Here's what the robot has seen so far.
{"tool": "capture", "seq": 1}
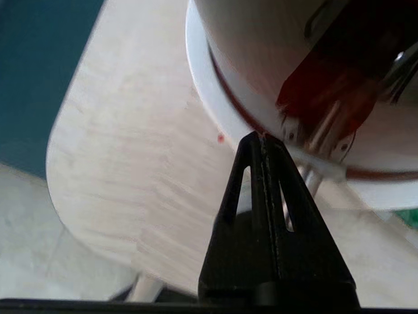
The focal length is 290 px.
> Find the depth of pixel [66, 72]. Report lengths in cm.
77.5 cm
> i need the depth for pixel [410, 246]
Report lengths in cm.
30.8 cm
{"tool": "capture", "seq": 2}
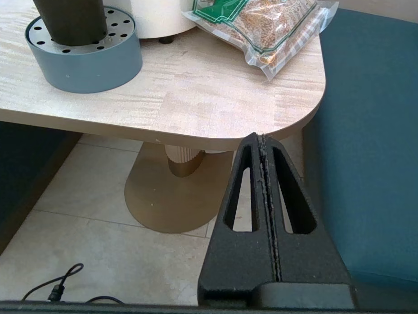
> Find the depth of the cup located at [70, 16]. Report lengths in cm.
30.4 cm
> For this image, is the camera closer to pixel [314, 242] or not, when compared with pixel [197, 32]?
Yes
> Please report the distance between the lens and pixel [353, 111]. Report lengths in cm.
78.1 cm
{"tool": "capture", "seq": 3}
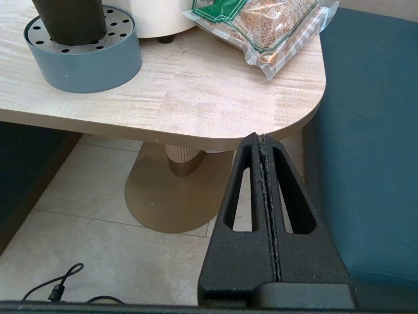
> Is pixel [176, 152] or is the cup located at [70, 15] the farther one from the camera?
Pixel [176, 152]
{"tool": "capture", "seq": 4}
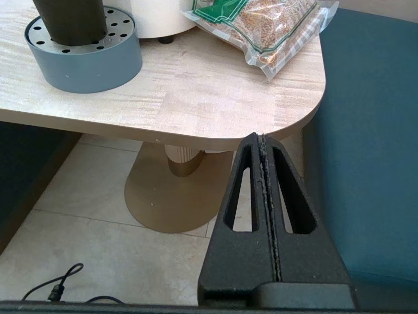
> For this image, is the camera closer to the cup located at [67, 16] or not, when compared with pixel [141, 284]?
Yes
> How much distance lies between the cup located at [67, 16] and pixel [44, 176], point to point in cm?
87.7 cm
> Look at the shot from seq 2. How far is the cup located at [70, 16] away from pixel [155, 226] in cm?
76.5 cm
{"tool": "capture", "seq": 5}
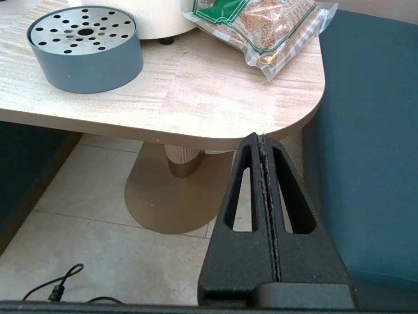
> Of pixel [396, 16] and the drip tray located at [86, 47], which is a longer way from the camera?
Pixel [396, 16]
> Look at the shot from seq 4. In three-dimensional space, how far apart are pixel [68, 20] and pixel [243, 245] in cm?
32.0 cm
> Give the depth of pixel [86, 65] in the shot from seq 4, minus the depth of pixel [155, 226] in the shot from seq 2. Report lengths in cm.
-65.3 cm
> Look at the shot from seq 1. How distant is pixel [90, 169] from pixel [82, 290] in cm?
102.9 cm
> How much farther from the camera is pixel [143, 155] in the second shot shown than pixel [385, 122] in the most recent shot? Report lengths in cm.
41.6 cm
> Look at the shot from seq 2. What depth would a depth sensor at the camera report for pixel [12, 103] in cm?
32.7 cm
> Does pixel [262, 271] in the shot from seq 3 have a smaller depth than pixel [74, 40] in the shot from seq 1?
Yes
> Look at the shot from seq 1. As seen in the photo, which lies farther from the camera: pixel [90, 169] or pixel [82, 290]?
Pixel [82, 290]
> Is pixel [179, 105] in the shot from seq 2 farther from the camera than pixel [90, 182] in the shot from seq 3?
No
